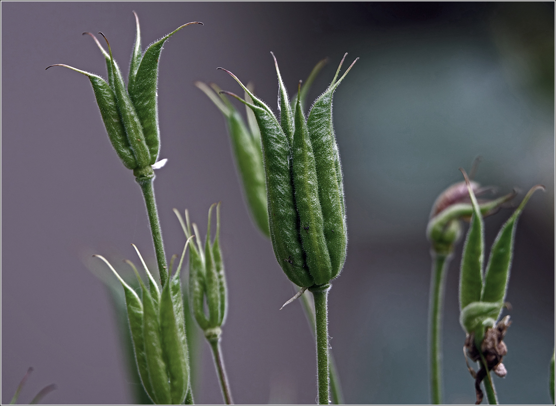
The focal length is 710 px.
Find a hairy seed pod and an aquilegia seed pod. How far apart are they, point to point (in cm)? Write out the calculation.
Hairy seed pod: at (330, 174), depth ≈ 7.9 cm
Aquilegia seed pod: at (486, 290), depth ≈ 8.9 cm
Offset in the image plane ≈ 2.5 cm
Depth offset = 8.9 − 7.9 = 1.0 cm
Distance = √(offset in the image plane² + depth offset²) = √(2.5² + 1.0²) = 2.7 cm
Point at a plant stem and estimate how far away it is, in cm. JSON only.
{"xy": [436, 322], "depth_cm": 11.0}
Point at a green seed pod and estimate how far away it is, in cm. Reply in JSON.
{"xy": [310, 183], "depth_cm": 7.8}
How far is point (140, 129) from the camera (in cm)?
8.2
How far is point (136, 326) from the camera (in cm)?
8.3
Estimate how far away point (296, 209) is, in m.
0.079
